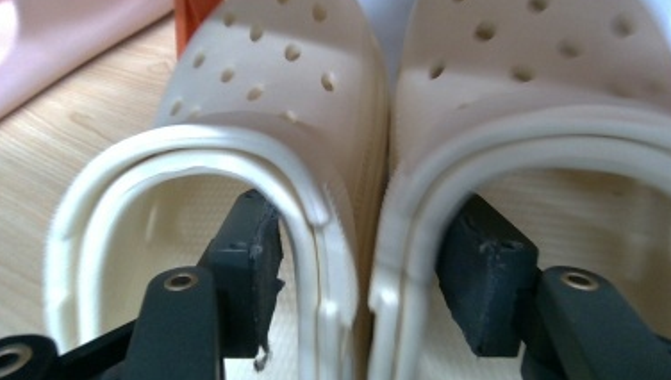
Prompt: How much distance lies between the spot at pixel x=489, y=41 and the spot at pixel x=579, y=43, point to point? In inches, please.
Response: 0.8 in.

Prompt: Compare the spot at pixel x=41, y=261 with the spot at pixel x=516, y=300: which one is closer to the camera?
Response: The spot at pixel x=516, y=300.

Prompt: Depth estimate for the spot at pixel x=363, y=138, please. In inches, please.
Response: 4.8 in.

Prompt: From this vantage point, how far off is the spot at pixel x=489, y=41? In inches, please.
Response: 4.3 in.

